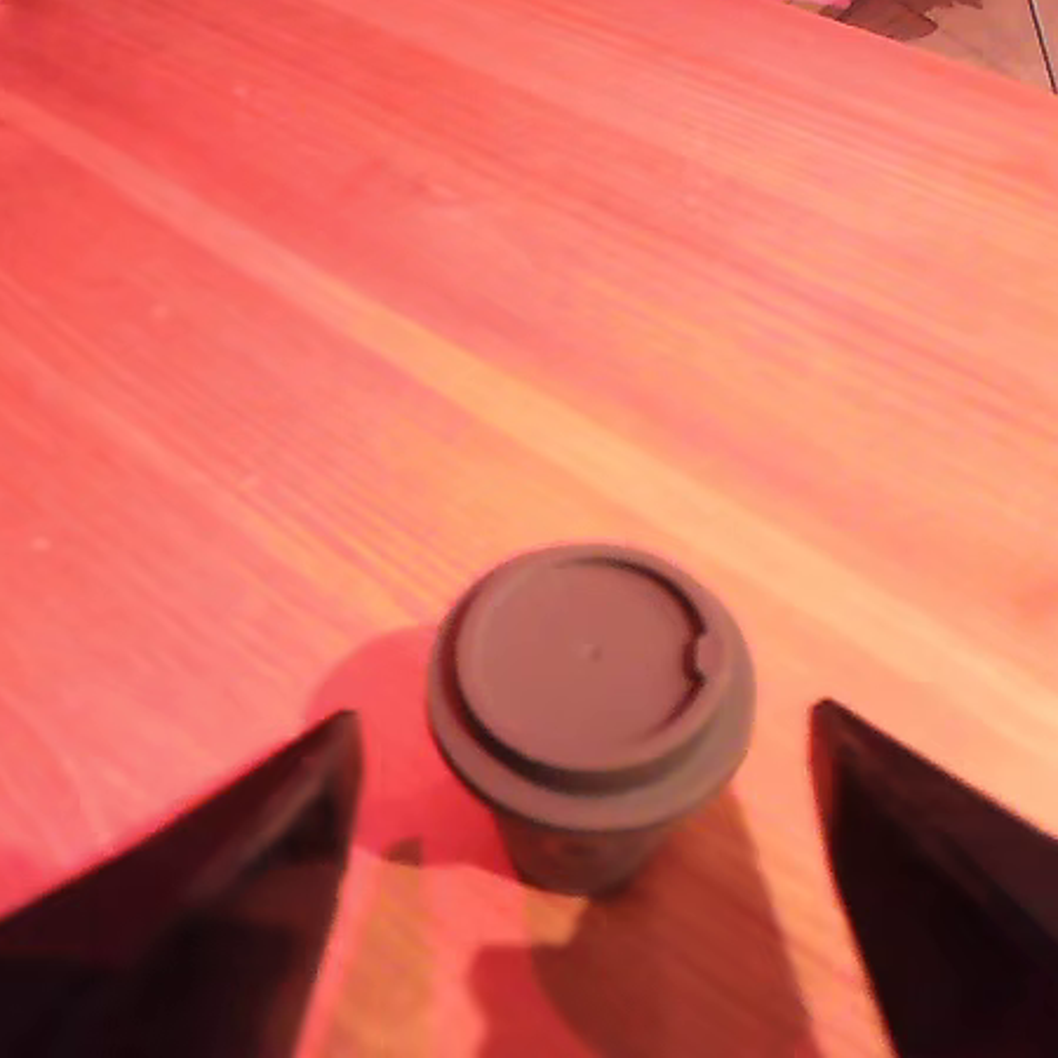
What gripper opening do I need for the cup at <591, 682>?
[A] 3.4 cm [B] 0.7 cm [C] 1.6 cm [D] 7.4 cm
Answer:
A
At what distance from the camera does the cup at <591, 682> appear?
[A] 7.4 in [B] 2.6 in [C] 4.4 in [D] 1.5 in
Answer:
C
